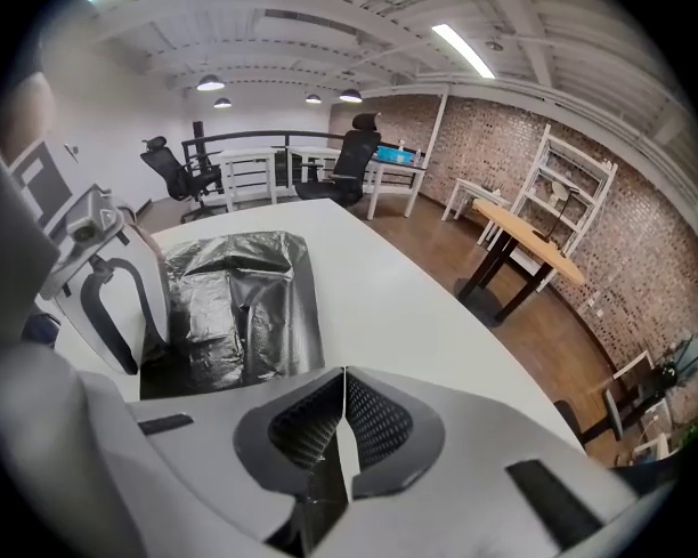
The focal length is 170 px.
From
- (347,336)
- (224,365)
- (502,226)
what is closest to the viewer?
(224,365)

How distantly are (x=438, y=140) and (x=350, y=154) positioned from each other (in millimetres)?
2928

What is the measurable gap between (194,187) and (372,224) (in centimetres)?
217.8

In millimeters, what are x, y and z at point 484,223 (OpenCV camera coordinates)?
(2554, -1047, 2685)

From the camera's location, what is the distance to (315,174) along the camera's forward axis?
1555 mm

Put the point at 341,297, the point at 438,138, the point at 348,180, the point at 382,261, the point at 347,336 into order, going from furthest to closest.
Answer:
the point at 438,138 > the point at 348,180 > the point at 382,261 > the point at 341,297 > the point at 347,336

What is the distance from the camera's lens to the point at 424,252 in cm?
184.7

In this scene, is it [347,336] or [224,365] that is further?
[347,336]

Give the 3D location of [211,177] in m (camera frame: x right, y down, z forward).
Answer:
(-1.535, -1.138, 1.437)

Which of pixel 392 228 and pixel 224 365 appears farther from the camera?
pixel 392 228

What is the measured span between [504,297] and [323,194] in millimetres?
2108

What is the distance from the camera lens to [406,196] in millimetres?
3375

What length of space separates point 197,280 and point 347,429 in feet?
0.772

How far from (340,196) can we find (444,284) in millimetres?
1229

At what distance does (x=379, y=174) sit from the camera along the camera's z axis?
70.92 inches

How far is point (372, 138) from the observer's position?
4.041ft

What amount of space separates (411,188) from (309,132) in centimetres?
272.6

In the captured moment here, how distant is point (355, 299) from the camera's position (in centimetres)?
20.7

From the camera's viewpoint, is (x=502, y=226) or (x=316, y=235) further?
(x=502, y=226)

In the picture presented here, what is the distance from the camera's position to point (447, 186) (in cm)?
302.9

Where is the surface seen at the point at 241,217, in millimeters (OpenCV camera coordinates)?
(-228, -130, 315)

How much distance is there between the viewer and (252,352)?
0.136 meters

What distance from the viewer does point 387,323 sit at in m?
0.188
